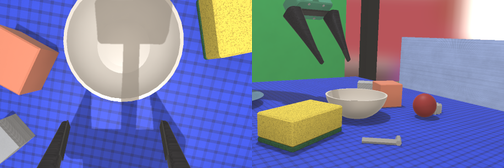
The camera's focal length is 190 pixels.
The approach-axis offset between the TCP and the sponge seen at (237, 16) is 86 millimeters.
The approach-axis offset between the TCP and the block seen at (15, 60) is 63 millimeters.
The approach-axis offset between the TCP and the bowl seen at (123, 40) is 108 millimeters.
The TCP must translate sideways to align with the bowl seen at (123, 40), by 7 millimeters right.
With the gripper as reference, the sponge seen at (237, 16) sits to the right.
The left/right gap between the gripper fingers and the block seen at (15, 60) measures 90 millimeters left.
